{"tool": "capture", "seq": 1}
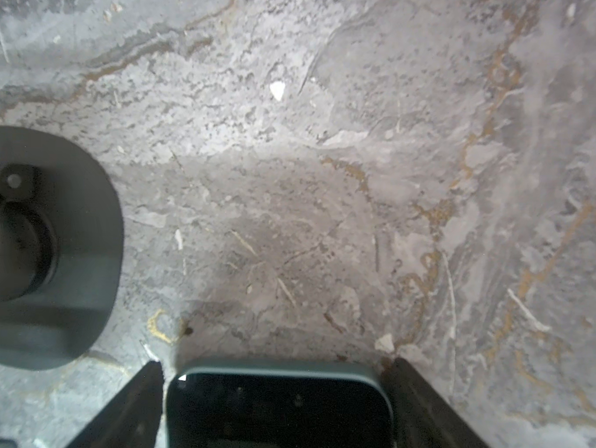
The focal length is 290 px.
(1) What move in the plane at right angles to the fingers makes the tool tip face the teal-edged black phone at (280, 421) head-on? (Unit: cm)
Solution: 0.3 cm right / 0.9 cm down
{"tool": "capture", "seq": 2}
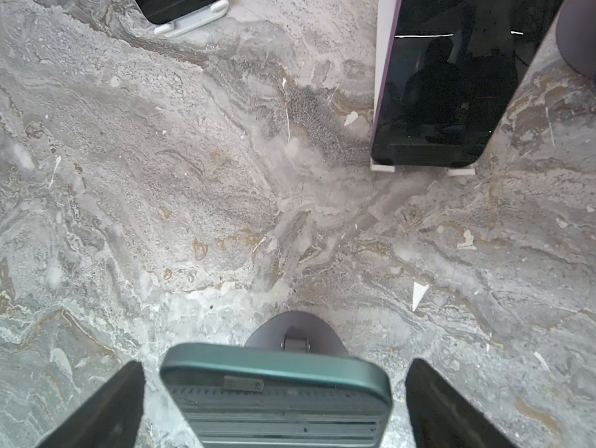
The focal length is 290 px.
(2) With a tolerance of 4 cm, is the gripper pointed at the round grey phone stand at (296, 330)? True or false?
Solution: false
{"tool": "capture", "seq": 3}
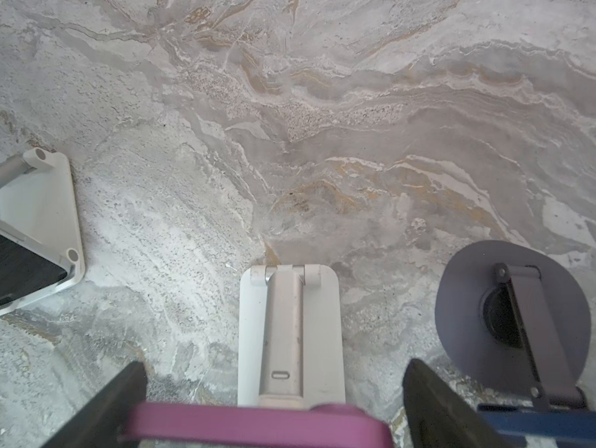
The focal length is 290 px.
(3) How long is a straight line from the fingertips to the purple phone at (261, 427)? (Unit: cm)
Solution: 2.5 cm
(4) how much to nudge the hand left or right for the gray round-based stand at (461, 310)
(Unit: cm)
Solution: 11.9 cm right
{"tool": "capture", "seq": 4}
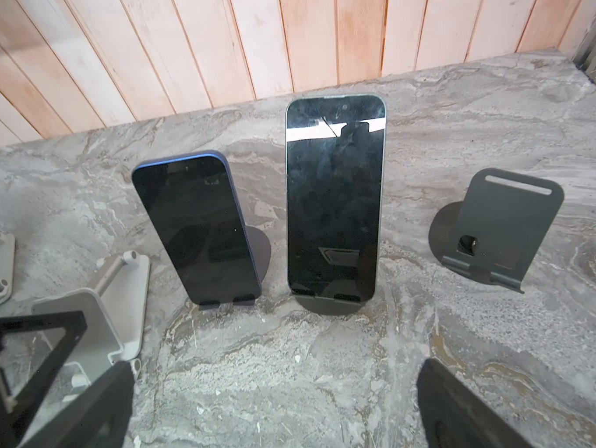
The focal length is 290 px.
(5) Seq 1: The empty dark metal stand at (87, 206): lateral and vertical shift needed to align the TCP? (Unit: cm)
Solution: 6.5 cm left / 4.0 cm up
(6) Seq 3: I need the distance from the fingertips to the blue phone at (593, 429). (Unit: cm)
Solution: 9.8 cm
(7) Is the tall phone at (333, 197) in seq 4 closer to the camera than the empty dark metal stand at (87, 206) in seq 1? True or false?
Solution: false
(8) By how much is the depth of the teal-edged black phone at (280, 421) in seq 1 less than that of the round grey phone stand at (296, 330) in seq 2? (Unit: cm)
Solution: 13.1 cm
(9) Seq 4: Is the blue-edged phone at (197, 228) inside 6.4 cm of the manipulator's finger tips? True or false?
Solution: false
